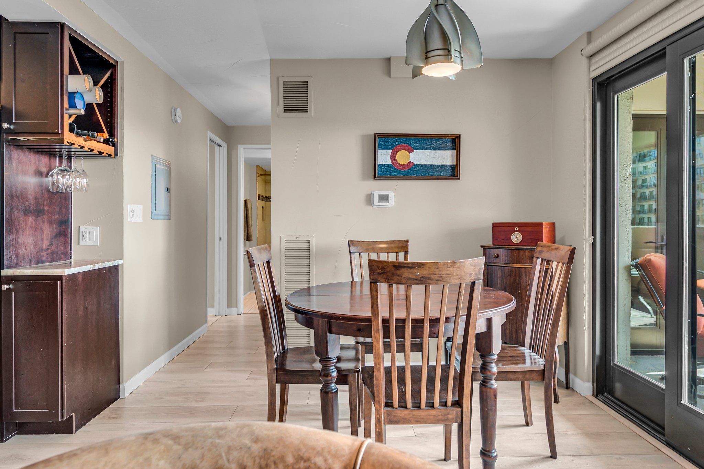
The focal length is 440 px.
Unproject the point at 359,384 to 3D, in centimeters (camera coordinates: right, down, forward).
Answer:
(4, 79, 232)

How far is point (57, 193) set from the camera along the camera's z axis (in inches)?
103

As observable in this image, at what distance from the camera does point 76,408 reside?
2.33 metres

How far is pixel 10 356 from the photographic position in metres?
2.22

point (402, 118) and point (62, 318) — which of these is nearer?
point (62, 318)

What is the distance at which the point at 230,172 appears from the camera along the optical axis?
5.30 m

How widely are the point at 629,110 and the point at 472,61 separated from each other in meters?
1.38

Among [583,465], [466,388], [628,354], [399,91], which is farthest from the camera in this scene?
[399,91]

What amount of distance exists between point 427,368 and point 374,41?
2265 millimetres

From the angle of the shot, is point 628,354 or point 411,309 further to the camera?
point 628,354

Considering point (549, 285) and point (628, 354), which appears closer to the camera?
point (549, 285)

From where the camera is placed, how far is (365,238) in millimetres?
3346

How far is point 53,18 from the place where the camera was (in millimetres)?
2260

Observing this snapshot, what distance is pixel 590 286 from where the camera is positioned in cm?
284

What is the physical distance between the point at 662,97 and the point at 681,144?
36 centimetres

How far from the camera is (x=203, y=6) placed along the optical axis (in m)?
2.55

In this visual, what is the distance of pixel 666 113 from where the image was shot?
2258mm

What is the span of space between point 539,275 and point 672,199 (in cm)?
72

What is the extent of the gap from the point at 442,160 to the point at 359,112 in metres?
0.72

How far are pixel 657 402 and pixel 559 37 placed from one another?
231 cm

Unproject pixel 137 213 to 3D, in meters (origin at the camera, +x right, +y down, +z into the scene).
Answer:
(-1.47, -0.14, 3.03)

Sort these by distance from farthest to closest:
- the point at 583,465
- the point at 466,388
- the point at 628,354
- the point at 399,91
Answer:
the point at 399,91 → the point at 628,354 → the point at 583,465 → the point at 466,388

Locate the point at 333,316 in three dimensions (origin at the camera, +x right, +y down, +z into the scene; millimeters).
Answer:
(-70, 305, 1650)
